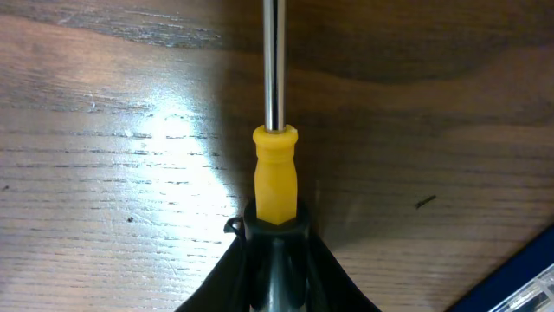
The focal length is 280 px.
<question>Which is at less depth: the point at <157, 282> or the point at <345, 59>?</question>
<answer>The point at <345, 59>.</answer>
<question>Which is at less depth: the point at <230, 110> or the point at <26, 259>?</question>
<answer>The point at <230, 110>.</answer>
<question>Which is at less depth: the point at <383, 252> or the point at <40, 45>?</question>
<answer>The point at <40, 45>.</answer>
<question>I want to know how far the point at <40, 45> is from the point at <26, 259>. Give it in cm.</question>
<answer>8.4 centimetres.</answer>
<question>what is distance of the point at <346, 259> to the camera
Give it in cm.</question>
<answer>10.0 centimetres.</answer>
